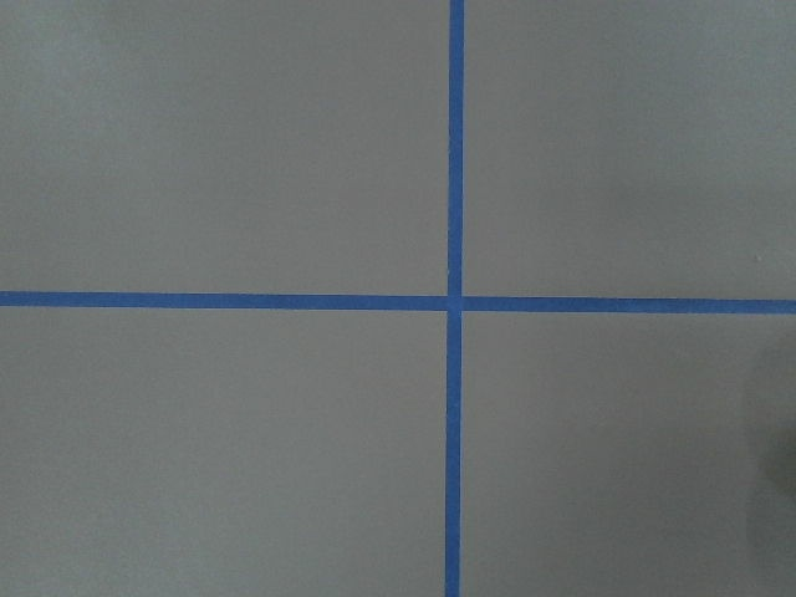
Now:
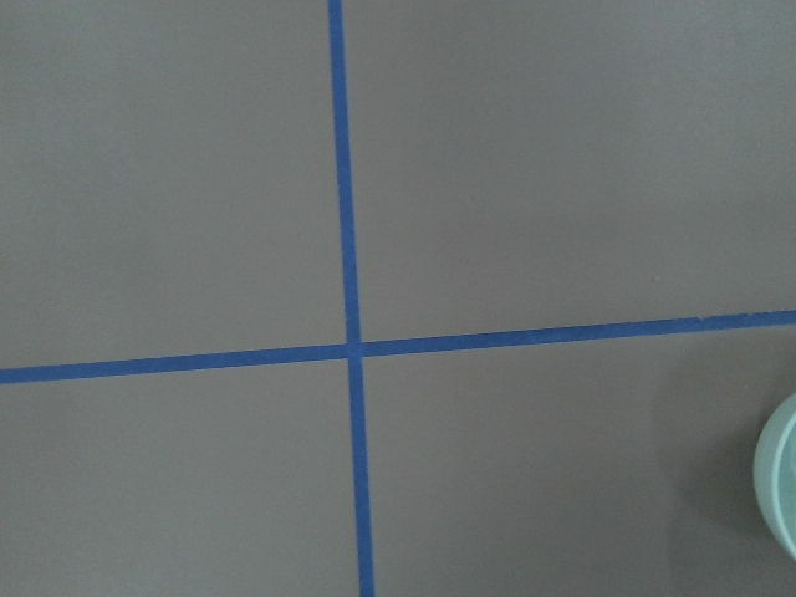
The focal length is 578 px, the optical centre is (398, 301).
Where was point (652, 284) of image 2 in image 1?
[755, 263]
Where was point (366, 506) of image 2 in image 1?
[454, 458]
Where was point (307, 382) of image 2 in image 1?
[405, 331]
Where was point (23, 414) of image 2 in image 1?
[117, 339]
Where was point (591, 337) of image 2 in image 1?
[690, 310]
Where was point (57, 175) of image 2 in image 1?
[166, 101]
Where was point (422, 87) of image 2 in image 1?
[543, 44]
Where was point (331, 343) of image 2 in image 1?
[432, 294]
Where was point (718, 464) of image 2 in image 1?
out of view
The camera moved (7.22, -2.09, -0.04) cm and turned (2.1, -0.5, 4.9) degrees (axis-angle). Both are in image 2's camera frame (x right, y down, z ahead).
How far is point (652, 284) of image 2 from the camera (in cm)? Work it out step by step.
In image 1: (755, 263)
Lens distortion: small
Corrected for the turn = (755, 263) rotated by (-2.1, 0.5, -4.9) degrees = (757, 253)
Shift in x = 757 - 652 = 105 px
Pixels from centre = 757 - 398 = 359 px
Depth = (focal length · move right - pixels from centre · move ahead) / shift = (578 · 7.22 - 359 · (-0.04)) / 105 = (4173.16 - (-14.36)) / 105 = 4187.52 / 105 = 39.9 cm
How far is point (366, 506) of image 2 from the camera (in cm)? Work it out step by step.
In image 1: (454, 458)
Lens distortion: small
Corrected for the turn = (454, 458) rotated by (-2.1, 0.5, -4.9) degrees = (474, 475)
Shift in x = 474 - 366 = 108 px
Pixels from centre = 474 - 398 = 76 px
Depth = (focal length · move right - pixels from centre · move ahead) / shift = (578 · 7.22 - 76 · (-0.04)) / 108 = (4173.16 - (-3.04)) / 108 = 4176.2 / 108 = 38.7 cm
